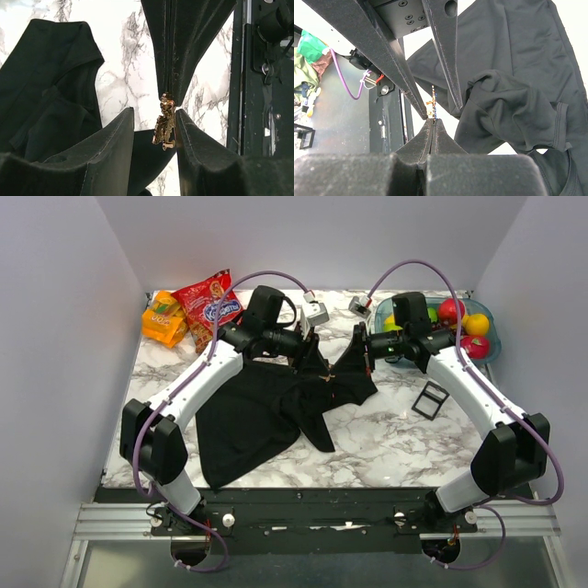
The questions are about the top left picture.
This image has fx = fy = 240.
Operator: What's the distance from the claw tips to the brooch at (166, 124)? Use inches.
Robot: 0.4 in.
